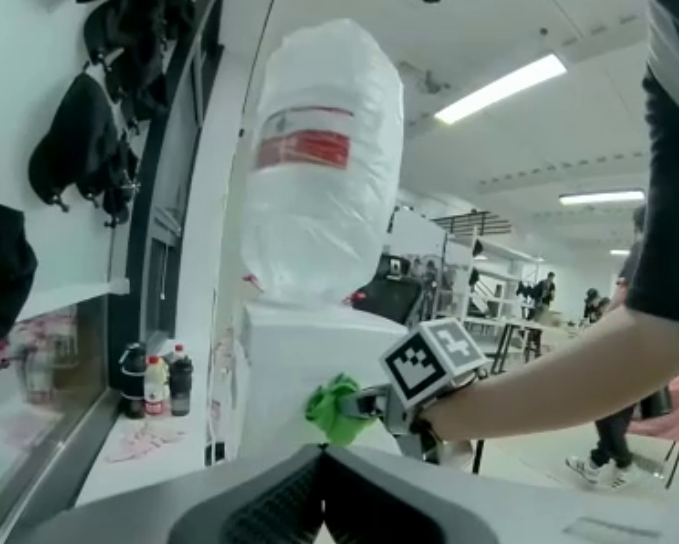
distance camera to point column 265, row 225:
39.8 cm
the cloth located at column 333, row 408 camera depth:
35.9 cm
nearer item, point column 218, row 141 vs the dispenser located at column 287, row 375:
The dispenser located at column 287, row 375
